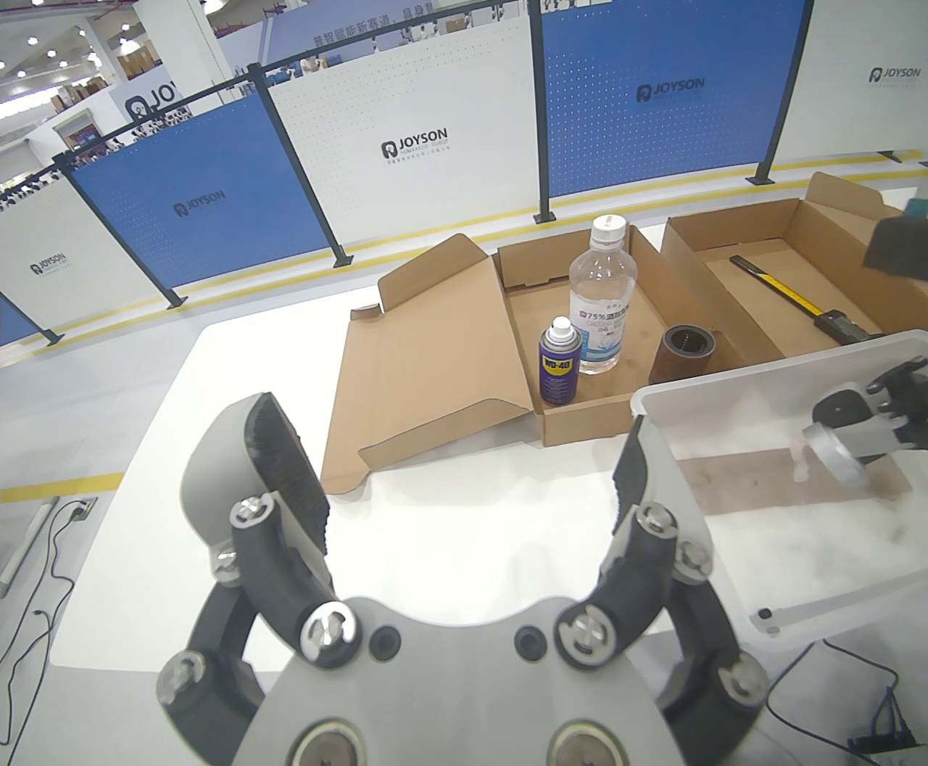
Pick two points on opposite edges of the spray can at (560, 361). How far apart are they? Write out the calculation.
Real span ≈ 4.1 cm
Endpoints: (539, 361), (579, 361)
Span in pixels = 579 − 539 = 40 px
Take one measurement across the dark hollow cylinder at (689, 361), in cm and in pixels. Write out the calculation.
Real span ≈ 5.1 cm
Endpoints: (658, 350), (707, 367)
Span in pixels = √((707 − 658)² + (367 − 350)²) = 52 px
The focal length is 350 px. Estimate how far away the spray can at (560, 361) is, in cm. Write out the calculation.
Distance = focal length × real span / span in pixels = 350 × 4.1 / 40 = 35.9 cm
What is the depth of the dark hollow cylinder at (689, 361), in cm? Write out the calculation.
Distance = focal length × real span / span in pixels = 350 × 5.1 / 52 = 34.3 cm
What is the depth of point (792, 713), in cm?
21.4
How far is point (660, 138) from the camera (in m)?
2.024
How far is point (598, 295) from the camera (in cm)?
35.1
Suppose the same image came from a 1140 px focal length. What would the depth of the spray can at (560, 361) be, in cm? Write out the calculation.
Distance = focal length × real span / span in pixels = 1140 × 4.1 / 40 = 116.8 cm
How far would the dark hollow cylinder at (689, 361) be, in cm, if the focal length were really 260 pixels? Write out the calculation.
Distance = focal length × real span / span in pixels = 260 × 5.1 / 52 = 25.5 cm
